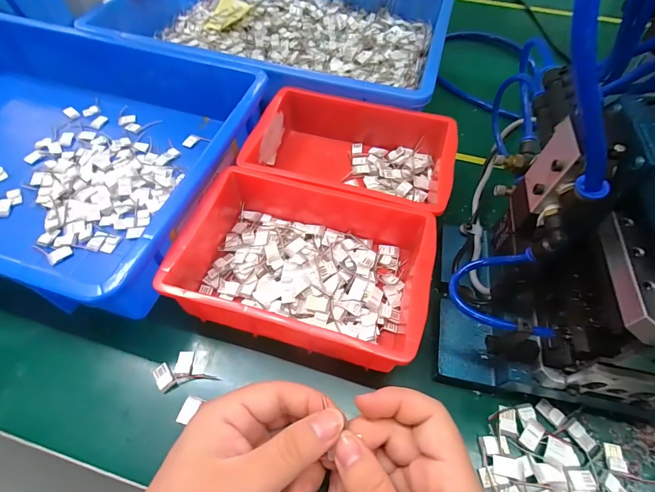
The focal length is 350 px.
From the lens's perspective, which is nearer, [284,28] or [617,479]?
[617,479]

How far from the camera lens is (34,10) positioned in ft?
1.57

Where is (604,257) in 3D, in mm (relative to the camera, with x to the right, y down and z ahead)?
(157, 6, 199)

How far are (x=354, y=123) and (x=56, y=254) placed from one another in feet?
1.07

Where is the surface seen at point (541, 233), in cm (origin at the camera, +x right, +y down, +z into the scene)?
(13.4, -0.8, 22.1)

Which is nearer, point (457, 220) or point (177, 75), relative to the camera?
point (457, 220)

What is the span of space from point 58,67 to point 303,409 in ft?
1.74

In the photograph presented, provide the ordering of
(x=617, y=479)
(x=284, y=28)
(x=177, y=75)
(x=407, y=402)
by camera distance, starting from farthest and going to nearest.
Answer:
(x=284, y=28) > (x=177, y=75) > (x=617, y=479) > (x=407, y=402)

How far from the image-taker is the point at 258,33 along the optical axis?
0.50 metres

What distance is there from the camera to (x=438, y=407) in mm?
201

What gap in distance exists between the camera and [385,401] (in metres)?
0.21

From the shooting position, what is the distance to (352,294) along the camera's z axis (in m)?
0.30

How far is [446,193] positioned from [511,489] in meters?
0.23

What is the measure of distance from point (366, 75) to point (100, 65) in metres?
0.34

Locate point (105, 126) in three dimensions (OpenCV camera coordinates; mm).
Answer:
(-263, -142, 418)

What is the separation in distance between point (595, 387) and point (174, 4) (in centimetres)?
65.8

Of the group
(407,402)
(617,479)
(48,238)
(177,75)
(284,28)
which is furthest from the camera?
(284,28)

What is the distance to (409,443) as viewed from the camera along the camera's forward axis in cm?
20.5

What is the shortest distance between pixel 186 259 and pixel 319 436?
0.628 ft

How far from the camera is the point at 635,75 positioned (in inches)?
7.76

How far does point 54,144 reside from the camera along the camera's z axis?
0.40m

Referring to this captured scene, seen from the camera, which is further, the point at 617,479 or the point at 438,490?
the point at 617,479

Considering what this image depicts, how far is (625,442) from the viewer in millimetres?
261
